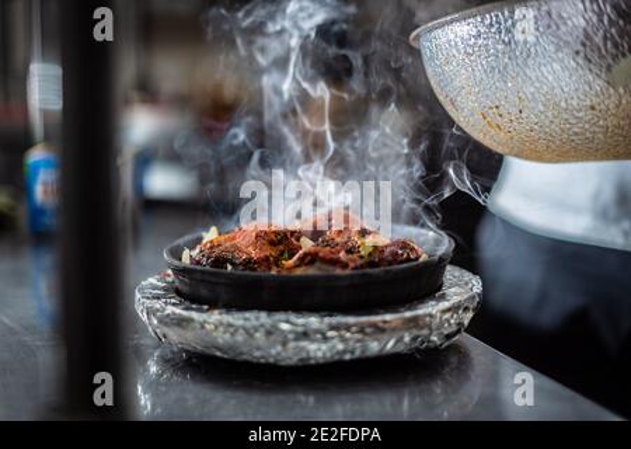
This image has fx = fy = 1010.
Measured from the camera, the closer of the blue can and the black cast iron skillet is the black cast iron skillet.
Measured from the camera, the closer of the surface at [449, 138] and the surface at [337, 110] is the surface at [449, 138].
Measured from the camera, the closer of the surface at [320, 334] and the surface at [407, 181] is the surface at [320, 334].
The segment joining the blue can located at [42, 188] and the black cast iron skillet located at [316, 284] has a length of 86.6 centimetres.
